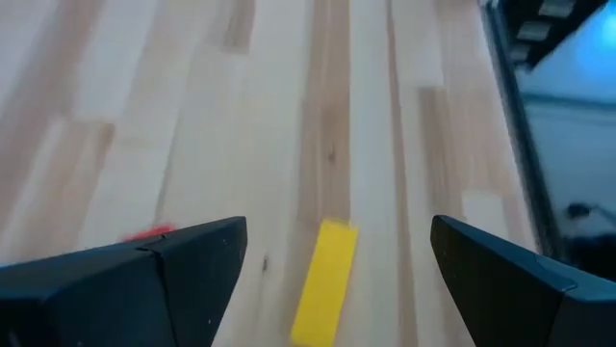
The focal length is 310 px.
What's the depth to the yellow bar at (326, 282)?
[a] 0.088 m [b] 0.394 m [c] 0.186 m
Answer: [c]
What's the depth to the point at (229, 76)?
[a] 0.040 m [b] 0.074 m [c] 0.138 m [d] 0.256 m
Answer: [d]
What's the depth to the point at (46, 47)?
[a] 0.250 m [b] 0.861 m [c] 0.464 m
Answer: [a]
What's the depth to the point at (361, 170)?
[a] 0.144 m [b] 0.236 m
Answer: [b]
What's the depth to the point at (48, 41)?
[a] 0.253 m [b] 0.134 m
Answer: [a]
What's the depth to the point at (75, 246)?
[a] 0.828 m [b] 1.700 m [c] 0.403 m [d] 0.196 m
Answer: [d]
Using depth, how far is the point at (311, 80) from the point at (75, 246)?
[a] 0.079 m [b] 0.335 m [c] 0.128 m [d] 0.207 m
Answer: [d]
